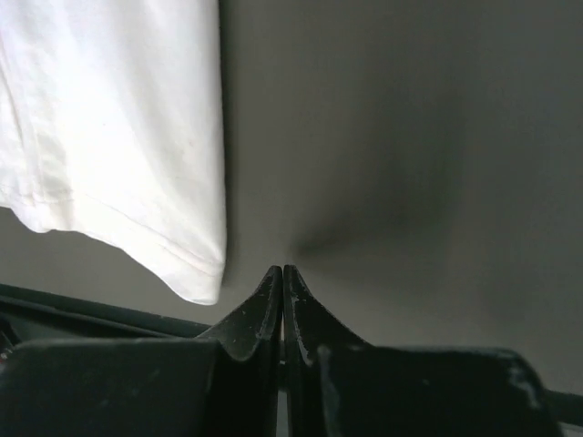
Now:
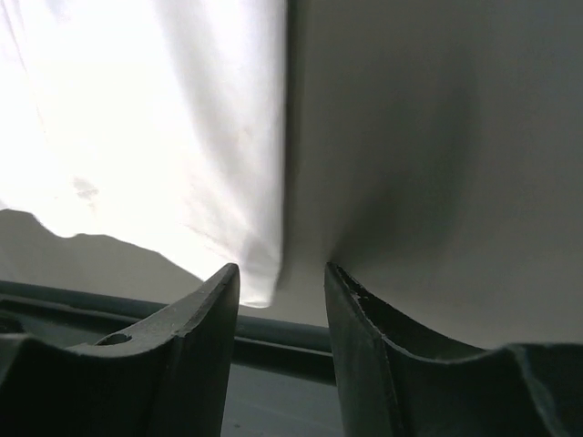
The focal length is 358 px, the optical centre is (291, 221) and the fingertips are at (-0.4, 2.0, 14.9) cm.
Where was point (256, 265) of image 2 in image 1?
[203, 265]
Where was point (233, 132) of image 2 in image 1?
[180, 144]
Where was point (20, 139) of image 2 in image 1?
out of view
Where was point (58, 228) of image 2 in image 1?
[33, 224]
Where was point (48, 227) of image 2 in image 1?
[24, 222]
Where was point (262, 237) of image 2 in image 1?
[207, 239]
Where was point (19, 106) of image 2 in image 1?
out of view
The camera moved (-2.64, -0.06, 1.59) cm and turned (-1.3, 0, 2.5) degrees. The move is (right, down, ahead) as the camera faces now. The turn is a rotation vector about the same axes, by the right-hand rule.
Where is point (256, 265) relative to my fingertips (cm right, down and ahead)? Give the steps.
Match in image 1: (203, 265)
Lens distortion: small
With the camera's turn undone = (203, 265) rotated by (1.3, 0, -2.5) degrees = (205, 261)
Shift in x = 205 - 256 = -51 px
Pixels from centre = 205 - 291 = -86 px
Depth = (focal length * move right - pixels from centre * move ahead) / shift = (358 * (-2.64) - (-86) * 1.59) / (-51) = (-945.12 - (-136.74)) / (-51) = -808.38 / (-51) = 15.9 cm
Right of the camera = (x - centre x) * depth / focal length = (256 - 291) * 15.9 / 358 = -1.6 cm
Down from the camera = (y - centre y) * depth / focal length = (265 - 221) * 15.9 / 358 = 2.0 cm
From the fingertips = (right, down, depth) - fingertips = (-1.6, 2.0, 15.9) - (-0.4, 2.0, 14.9) = (-1.2, 0.0, 1.0) cm
Between the fingers? maybe
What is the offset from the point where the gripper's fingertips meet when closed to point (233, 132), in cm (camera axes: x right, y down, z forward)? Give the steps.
Match in image 1: (180, 144)
Lens distortion: small
With the camera's turn undone = (180, 144) rotated by (1.3, 0, -2.5) degrees = (176, 140)
Shift in x = 176 - 233 = -57 px
Pixels from centre = 176 - 291 = -115 px
Depth = (focal length * move right - pixels from centre * move ahead) / shift = (358 * (-2.64) - (-115) * 1.59) / (-57) = (-945.12 - (-182.85)) / (-57) = -762.27 / (-57) = 13.4 cm
Right of the camera = (x - centre x) * depth / focal length = (233 - 291) * 13.4 / 358 = -2.2 cm
Down from the camera = (y - centre y) * depth / focal length = (132 - 221) * 13.4 / 358 = -3.3 cm
From the fingertips = (right, down, depth) - fingertips = (-2.2, -3.3, 13.4) - (-0.4, 2.0, 14.9) = (-1.8, -5.3, -1.5) cm
Between the fingers? no
